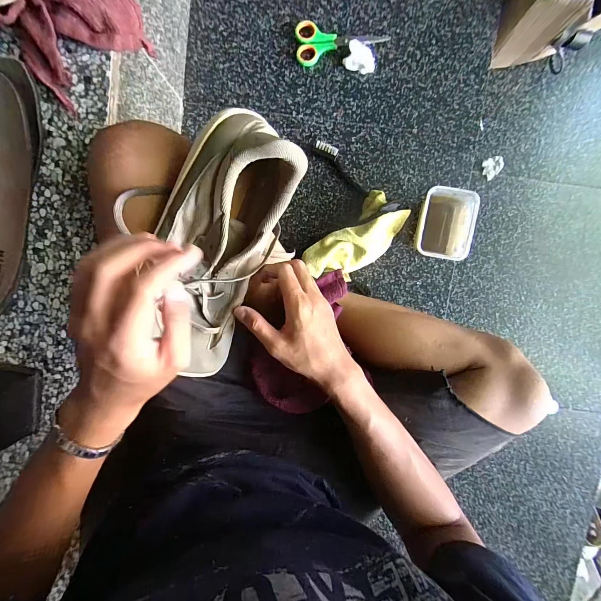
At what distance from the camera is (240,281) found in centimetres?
35.1

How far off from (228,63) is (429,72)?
1.093 feet

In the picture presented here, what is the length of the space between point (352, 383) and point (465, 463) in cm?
22.4

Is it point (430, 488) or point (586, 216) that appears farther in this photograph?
point (586, 216)

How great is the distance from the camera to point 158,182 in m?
0.308

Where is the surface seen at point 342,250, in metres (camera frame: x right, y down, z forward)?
(0.067, -0.079, 0.477)

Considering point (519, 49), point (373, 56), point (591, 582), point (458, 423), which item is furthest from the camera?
point (591, 582)

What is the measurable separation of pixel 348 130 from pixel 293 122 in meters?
0.093

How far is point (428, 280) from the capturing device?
537 mm

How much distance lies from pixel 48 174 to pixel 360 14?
52.3 centimetres

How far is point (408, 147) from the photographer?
1.679ft

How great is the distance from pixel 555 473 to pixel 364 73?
3.135 ft

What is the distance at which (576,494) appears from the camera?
0.727m

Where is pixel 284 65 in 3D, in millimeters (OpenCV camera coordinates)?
(-27, -390, 502)

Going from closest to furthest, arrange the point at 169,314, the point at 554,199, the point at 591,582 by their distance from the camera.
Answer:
the point at 169,314
the point at 554,199
the point at 591,582

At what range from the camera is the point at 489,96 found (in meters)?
0.639

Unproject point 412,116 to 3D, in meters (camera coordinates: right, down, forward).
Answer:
(0.187, -0.308, 0.507)

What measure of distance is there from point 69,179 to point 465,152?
58.4cm

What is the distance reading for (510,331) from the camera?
694mm

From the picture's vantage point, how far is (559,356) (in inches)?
27.35

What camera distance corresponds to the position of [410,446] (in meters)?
0.365

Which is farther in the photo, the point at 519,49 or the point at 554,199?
the point at 554,199

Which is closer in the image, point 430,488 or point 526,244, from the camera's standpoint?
point 430,488
